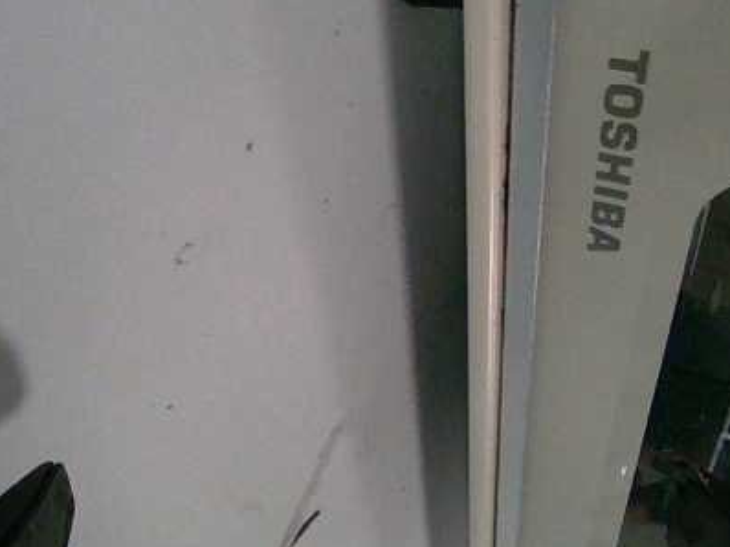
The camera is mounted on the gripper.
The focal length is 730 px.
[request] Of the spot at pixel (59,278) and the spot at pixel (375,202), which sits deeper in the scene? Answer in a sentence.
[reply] Given the spot at pixel (59,278) and the spot at pixel (375,202), the farther one from the lens is the spot at pixel (375,202).
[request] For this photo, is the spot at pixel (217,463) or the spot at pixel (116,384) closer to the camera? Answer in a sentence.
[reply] Between the spot at pixel (116,384) and the spot at pixel (217,463), the nearer to the camera turns out to be the spot at pixel (116,384).
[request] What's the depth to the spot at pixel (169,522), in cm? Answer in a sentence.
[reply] The picture puts the spot at pixel (169,522) at a depth of 13.2 centimeters.
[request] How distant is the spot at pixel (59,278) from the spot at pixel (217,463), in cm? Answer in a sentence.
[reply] The 3D distance between the spot at pixel (217,463) and the spot at pixel (59,278) comes to 5.9 centimeters.
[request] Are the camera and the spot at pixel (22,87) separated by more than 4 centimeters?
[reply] Yes
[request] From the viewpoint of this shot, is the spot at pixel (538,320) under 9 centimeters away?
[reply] No
